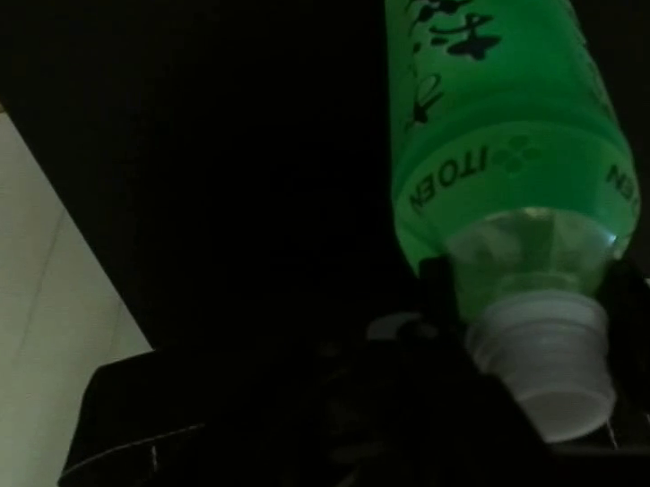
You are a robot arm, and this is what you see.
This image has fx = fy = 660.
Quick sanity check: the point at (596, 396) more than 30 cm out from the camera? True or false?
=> False
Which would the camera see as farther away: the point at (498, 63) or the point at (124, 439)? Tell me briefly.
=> Probably the point at (124, 439).
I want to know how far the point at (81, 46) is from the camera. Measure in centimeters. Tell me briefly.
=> Maybe 36.5 cm.
